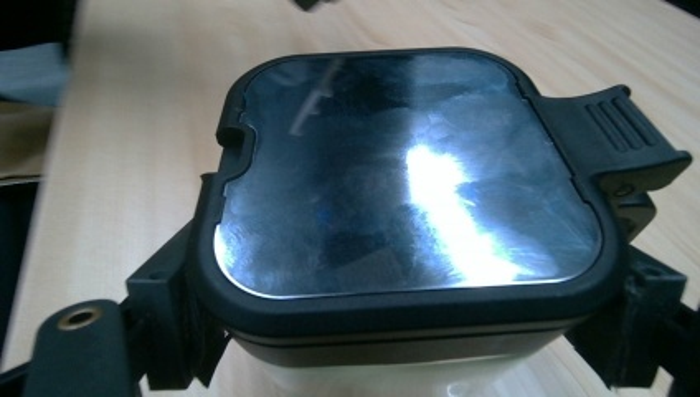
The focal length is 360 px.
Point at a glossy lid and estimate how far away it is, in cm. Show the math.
Position in the image: (405, 192)
Edges: (228, 182), (562, 161)
Size in pixels = √((562 − 228)² + (182 − 161)²) = 335 px
Real size ≈ 6.5 cm
Depth = focal length × real size ÷ size in pixels = 360 × 6.5 ÷ 335 = 7.0 cm
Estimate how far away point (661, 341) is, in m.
0.063
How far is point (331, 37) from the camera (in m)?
0.327
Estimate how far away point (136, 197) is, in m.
0.207
